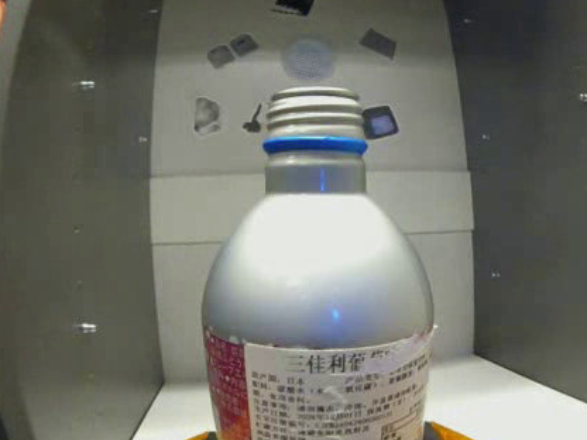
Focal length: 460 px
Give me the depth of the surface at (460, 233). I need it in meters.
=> 0.492 meters
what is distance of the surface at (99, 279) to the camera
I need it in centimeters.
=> 29.1 centimeters
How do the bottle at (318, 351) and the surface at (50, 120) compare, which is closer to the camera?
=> The bottle at (318, 351)
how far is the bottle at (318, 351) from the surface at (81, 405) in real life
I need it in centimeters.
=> 20.4 centimeters
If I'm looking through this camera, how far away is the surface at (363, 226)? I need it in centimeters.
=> 10.6 centimeters
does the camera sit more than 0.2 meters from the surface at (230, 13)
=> Yep
